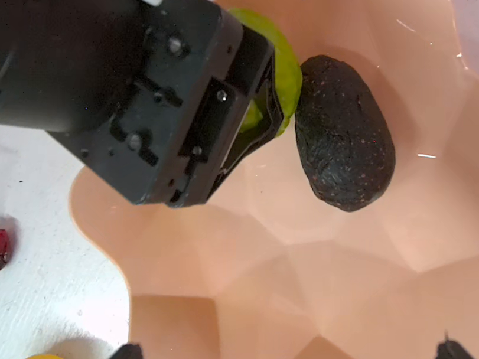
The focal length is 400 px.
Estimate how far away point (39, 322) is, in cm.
28.6
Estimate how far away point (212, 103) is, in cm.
14.6
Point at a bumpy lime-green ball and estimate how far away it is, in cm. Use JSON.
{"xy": [286, 64], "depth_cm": 22.2}
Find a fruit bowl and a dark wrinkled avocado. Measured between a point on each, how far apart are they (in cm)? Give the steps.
Fruit bowl: pixel (297, 303), depth ≈ 24.8 cm
Dark wrinkled avocado: pixel (345, 143), depth ≈ 21.8 cm
Gap in the image plane ≈ 9.7 cm
Depth gap = 24.8 − 21.8 = 3.0 cm
Straight-line distance = √(gap in the image plane² + depth gap²) = √(9.7² + 3.0²) = 10.2 cm
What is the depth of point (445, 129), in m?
0.24
